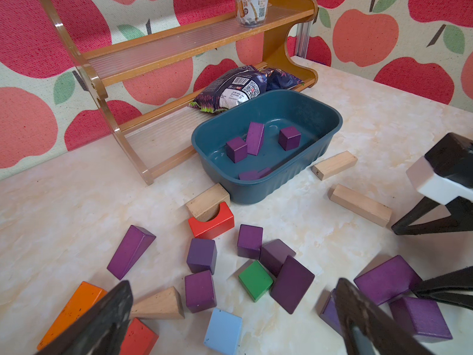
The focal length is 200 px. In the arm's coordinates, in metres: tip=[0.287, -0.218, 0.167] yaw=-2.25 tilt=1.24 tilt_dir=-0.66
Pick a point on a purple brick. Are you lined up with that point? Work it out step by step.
Purple brick: at (201, 291)
Going straight down, the gripper lands at: (239, 334)
Gap right in the picture ≈ -0.040 m
Gap up in the picture ≈ 0.035 m
Picture right, in the arm's axes = (cos(yaw), sin(yaw)) = (cos(-2.25), sin(-2.25)) = (-0.628, -0.778)
Picture up, in the arm's axes = (-sin(yaw), cos(yaw)) = (0.778, -0.628)
Move = gap right * picture right + gap up * picture up = -0.040 * (-0.628, -0.778) + 0.035 * (0.778, -0.628) = (0.052, 0.009) m
New position = tip + move = (0.287, -0.218) + (0.052, 0.009) = (0.339, -0.209) m
Length of the move = sqrt(0.052^2 + 0.009^2) = 0.053 m
Lined up (within 0.02 m)? 0.053 >= 0.02, so no
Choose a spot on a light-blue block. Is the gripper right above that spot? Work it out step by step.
Light-blue block: at (223, 328)
Going straight down, the gripper lands at: (239, 334)
Gap right in the picture ≈ -0.015 m
Gap up in the picture ≈ 0.004 m
Picture right, in the arm's axes = (cos(yaw), sin(yaw)) = (cos(-2.25), sin(-2.25)) = (-0.628, -0.778)
Picture up, in the arm's axes = (-sin(yaw), cos(yaw)) = (0.778, -0.628)
Move = gap right * picture right + gap up * picture up = -0.015 * (-0.628, -0.778) + 0.004 * (0.778, -0.628) = (0.013, 0.009) m
New position = tip + move = (0.287, -0.218) + (0.013, 0.009) = (0.300, -0.209) m
Length of the move = sqrt(0.013^2 + 0.009^2) = 0.016 m
Lined up (within 0.02 m)? 0.016 < 0.02, so yes
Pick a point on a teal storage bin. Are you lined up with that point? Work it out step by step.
Teal storage bin: at (261, 189)
Going straight down, the gripper lands at: (239, 334)
Gap right in the picture ≈ 0.035 m
Gap up in the picture ≈ 0.148 m
Picture right, in the arm's axes = (cos(yaw), sin(yaw)) = (cos(-2.25), sin(-2.25)) = (-0.628, -0.778)
Picture up, in the arm's axes = (-sin(yaw), cos(yaw)) = (0.778, -0.628)
Move = gap right * picture right + gap up * picture up = 0.035 * (-0.628, -0.778) + 0.148 * (0.778, -0.628) = (0.093, -0.120) m
New position = tip + move = (0.287, -0.218) + (0.093, -0.120) = (0.380, -0.338) m
Length of the move = sqrt(0.093^2 + (-0.120)^2) = 0.152 m
Lined up (within 0.02 m)? 0.152 >= 0.02, so no
